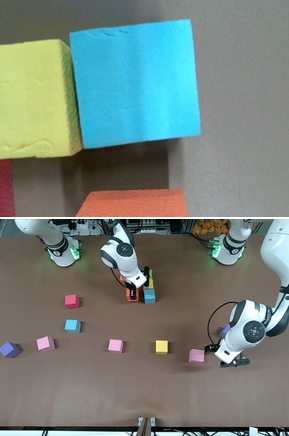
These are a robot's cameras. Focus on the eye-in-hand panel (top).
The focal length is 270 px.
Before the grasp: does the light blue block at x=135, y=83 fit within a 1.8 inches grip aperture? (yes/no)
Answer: no
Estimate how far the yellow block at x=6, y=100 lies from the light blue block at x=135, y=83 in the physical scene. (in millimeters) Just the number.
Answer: 66
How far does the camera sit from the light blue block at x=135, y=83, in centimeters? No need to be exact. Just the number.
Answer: 14
